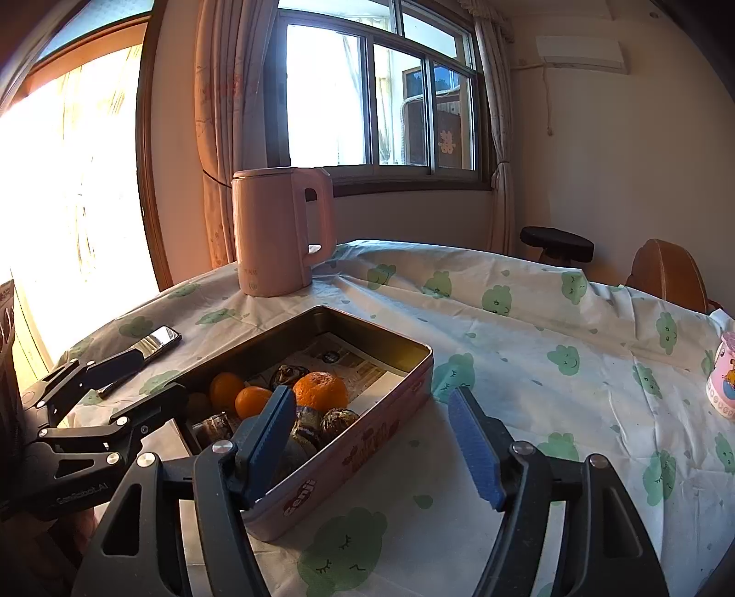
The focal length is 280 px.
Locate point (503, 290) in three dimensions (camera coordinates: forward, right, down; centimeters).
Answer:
(36.8, 18.9, -3.7)

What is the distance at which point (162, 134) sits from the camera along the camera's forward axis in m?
0.659

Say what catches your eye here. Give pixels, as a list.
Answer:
- small printed cup [724, 381]

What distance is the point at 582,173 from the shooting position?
157.4 centimetres

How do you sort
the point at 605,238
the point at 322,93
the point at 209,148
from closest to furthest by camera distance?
1. the point at 209,148
2. the point at 322,93
3. the point at 605,238

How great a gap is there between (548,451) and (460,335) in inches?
7.05

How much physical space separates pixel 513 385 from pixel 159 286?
120.1cm

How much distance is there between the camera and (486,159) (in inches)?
74.83

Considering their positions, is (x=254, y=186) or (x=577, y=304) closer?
(x=577, y=304)

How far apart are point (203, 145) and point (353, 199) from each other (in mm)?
769

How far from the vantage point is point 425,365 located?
8.60 inches

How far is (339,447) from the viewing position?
0.510 feet

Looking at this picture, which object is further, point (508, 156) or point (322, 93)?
point (508, 156)

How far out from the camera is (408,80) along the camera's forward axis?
1.335 m

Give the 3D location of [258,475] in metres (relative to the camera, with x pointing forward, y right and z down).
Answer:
(0.074, -0.035, 0.050)

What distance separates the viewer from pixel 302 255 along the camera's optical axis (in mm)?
462

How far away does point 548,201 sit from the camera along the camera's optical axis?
191.8cm

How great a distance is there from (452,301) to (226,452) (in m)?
0.353
